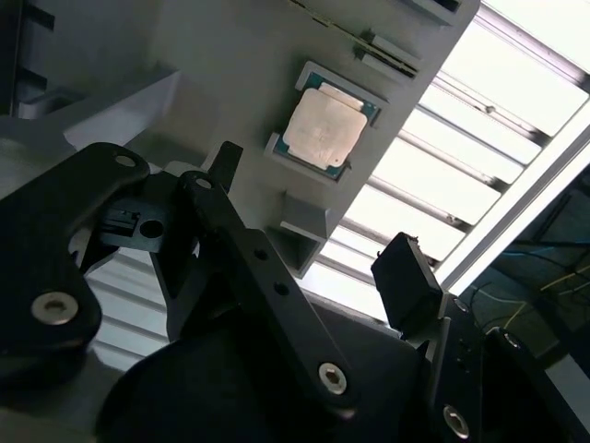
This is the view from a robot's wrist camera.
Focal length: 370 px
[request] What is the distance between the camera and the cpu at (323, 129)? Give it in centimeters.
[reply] 22.6
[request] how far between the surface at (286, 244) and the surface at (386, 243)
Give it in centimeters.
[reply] 8.3
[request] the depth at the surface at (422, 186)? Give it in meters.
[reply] 0.267
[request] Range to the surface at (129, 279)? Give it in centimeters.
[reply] 32.1
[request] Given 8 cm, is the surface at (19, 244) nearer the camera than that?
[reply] yes
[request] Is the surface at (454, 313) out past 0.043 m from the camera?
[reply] yes
